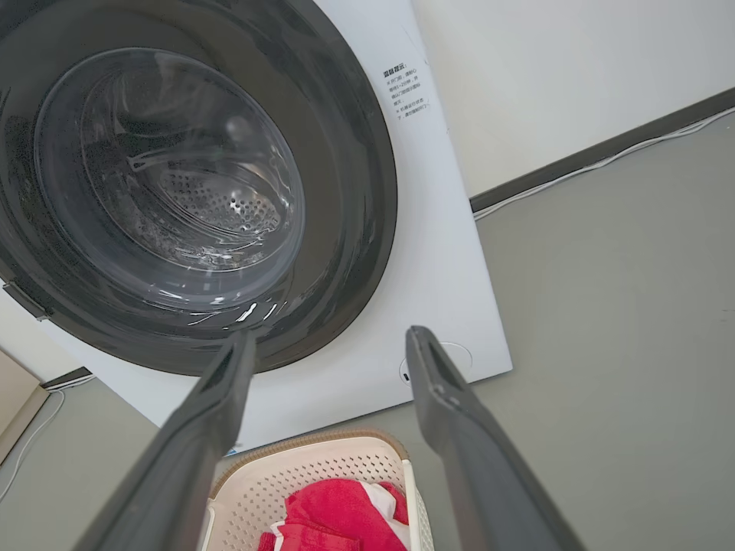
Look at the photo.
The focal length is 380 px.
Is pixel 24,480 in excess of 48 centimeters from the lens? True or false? true
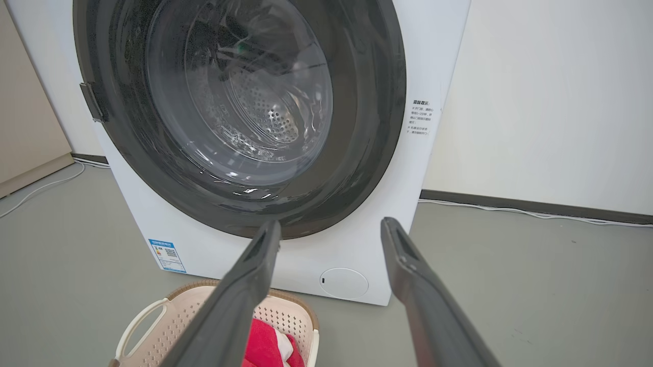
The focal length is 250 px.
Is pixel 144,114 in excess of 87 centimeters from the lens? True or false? false
